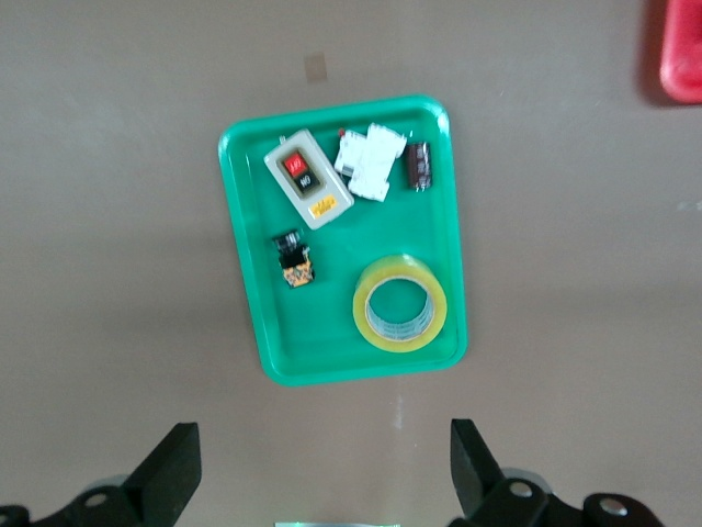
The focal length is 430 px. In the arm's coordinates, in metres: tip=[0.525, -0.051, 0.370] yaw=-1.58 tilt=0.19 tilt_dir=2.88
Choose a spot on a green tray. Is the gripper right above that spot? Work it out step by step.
Green tray: at (310, 340)
Where the gripper would land: (360, 236)
Error right in the picture ≈ -0.068 m
Error up in the picture ≈ -0.140 m
Picture right, in the arm's axes = (cos(yaw), sin(yaw)) = (cos(-1.58), sin(-1.58)) = (-0.009, -1.000)
Picture up, in the arm's axes = (-sin(yaw), cos(yaw)) = (1.000, -0.009)
Move = error right × picture right + error up × picture up = -0.068 × (-0.009, -1.000) + (-0.140) × (1.000, -0.009) = (-0.139, 0.069) m
Goal = tip + move = (0.525, -0.051) + (-0.139, 0.069) = (0.386, 0.018) m
Length of the move = √((-0.139)² + 0.069²) = 0.155 m
Lined up (within 0.02 m)? 0.155 ≥ 0.02, so no
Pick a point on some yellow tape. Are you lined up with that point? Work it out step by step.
Yellow tape: at (403, 337)
Where the gripper would land: (360, 236)
Error right in the picture ≈ 0.051 m
Error up in the picture ≈ -0.117 m
Picture right, in the arm's axes = (cos(yaw), sin(yaw)) = (cos(-1.58), sin(-1.58)) = (-0.009, -1.000)
Picture up, in the arm's axes = (-sin(yaw), cos(yaw)) = (1.000, -0.009)
Move = error right × picture right + error up × picture up = 0.051 × (-0.009, -1.000) + (-0.117) × (1.000, -0.009) = (-0.117, -0.050) m
Goal = tip + move = (0.525, -0.051) + (-0.117, -0.050) = (0.408, -0.101) m
Length of the move = √((-0.117)² + (-0.050)²) = 0.127 m
Lined up (within 0.02 m)? 0.127 ≥ 0.02, so no
